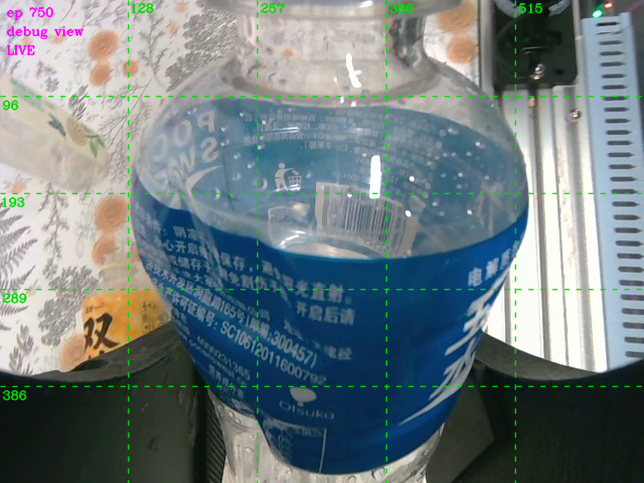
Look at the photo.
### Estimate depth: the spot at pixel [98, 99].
45 cm.

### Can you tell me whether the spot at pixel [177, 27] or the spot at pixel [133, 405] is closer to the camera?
The spot at pixel [133, 405].

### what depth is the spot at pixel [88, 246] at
41 cm.

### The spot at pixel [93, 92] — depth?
46 cm.

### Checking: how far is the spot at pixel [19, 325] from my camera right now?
41 cm.

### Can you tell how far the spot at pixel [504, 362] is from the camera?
8 cm.

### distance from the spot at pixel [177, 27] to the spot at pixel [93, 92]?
12 cm.

